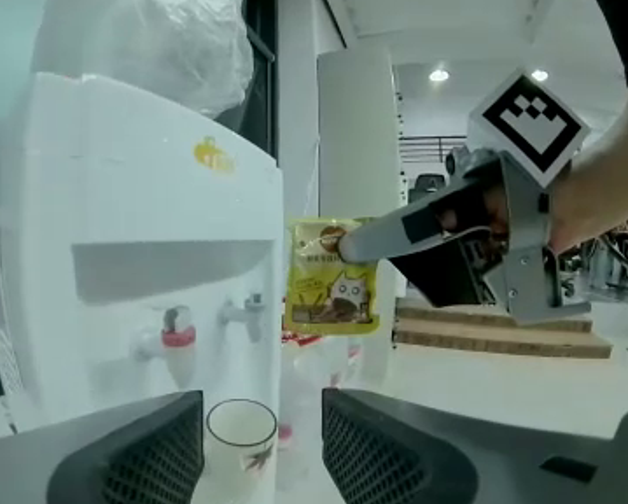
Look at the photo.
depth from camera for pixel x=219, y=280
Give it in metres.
Approx. 0.282 metres.
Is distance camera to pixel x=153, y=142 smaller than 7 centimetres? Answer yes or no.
No.
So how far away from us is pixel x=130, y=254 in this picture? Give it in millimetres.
Approx. 159 millimetres.
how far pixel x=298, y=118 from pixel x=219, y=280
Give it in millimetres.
Approx. 1510 millimetres.
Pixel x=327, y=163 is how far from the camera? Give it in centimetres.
Approx. 150.8 centimetres.
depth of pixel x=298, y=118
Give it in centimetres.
Approx. 153.0 centimetres.
